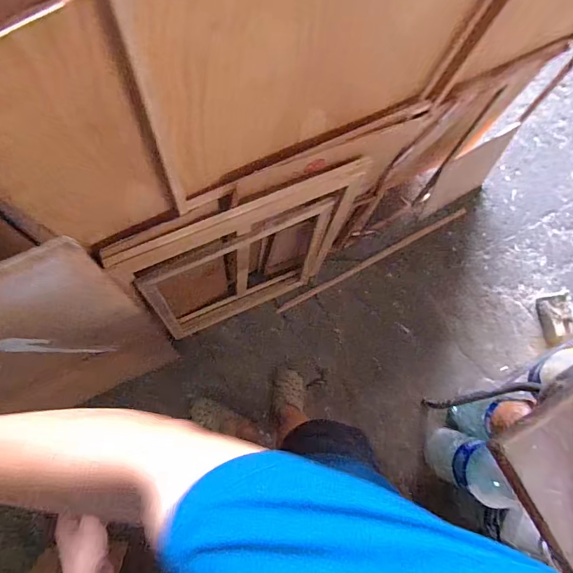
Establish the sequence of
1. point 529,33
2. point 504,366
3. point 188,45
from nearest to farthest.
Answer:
point 188,45
point 529,33
point 504,366

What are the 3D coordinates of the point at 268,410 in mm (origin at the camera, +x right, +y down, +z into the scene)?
(-69, 430, 1367)

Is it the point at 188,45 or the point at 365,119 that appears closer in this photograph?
the point at 188,45

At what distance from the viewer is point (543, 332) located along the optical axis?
1.549 meters

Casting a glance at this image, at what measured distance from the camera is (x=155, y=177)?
62.5cm

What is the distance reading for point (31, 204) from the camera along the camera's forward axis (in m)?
0.543

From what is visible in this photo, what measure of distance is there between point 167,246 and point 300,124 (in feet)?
1.163

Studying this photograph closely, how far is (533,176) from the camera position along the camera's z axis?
5.358 feet

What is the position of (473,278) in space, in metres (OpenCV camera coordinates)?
(0.686, -0.027, 1.567)

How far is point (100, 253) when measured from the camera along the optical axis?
0.732 metres

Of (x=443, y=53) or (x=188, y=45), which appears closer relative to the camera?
(x=188, y=45)

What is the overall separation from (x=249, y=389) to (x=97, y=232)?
83.4 centimetres

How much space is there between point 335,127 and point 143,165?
41.1 centimetres

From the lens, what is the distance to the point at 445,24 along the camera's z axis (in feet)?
2.326

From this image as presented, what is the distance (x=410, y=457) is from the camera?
1.445m

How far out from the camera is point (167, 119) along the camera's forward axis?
51.9cm

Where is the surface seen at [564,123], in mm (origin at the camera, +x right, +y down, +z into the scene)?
(1059, -627, 1684)

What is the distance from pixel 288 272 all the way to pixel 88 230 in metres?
0.722

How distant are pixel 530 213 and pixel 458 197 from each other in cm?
29.9

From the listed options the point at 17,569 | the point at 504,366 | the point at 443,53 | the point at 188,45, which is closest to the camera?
the point at 188,45

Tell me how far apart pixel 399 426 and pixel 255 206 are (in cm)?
103.9

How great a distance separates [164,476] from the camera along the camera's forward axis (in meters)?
0.282
